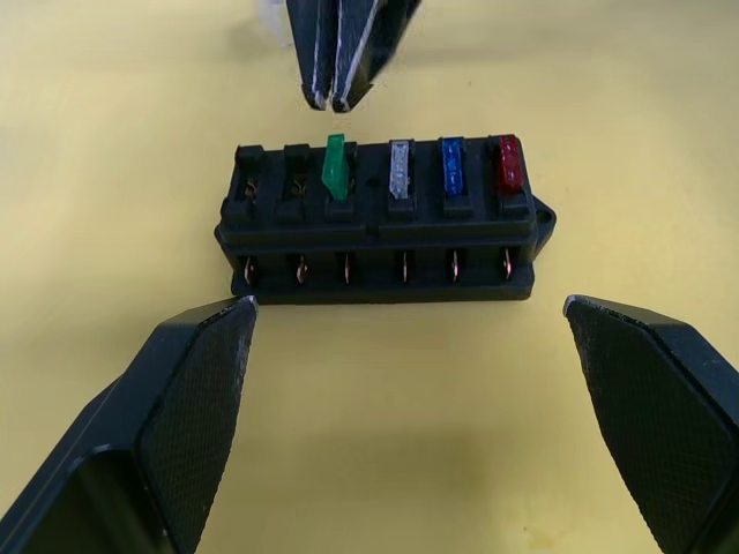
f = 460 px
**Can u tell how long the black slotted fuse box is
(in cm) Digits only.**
10.5

